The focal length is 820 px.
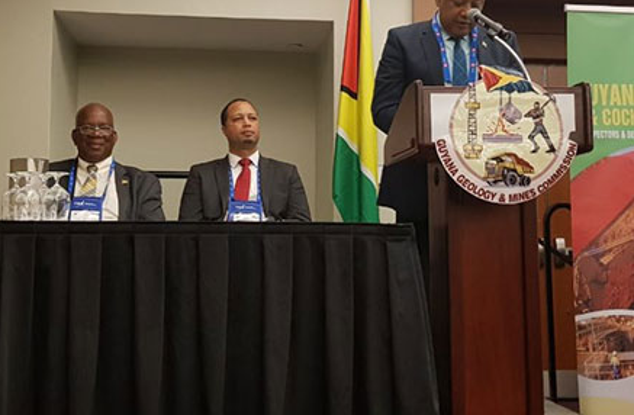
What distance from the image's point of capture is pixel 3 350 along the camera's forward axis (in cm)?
164

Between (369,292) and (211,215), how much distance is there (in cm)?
142

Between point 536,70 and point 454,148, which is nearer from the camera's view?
point 454,148

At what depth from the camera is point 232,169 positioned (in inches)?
126

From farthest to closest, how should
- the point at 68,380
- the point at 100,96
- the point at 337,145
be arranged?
the point at 100,96, the point at 337,145, the point at 68,380

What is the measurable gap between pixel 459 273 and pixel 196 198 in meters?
1.48

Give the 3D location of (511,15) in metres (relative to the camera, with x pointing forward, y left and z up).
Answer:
(4.90, -1.17, 1.16)

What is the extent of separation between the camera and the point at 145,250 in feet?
5.66

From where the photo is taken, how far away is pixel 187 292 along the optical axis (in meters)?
1.73

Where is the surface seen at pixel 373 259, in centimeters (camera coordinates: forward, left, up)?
(180, -12, -11)

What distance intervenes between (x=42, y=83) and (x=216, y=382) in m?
2.75

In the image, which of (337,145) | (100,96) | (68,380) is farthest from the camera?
(100,96)

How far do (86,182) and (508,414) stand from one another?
1810 mm

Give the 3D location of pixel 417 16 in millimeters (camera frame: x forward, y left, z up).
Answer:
(4163, -512, 977)

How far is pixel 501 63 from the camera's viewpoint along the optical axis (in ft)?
7.77

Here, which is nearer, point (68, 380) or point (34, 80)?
point (68, 380)

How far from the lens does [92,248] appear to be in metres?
1.71

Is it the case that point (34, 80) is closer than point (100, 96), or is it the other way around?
point (34, 80)

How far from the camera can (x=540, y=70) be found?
195 inches

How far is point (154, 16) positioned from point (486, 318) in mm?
2795

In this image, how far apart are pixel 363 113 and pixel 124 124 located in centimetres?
158

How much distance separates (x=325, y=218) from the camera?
4609 millimetres

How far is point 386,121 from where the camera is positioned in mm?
2410
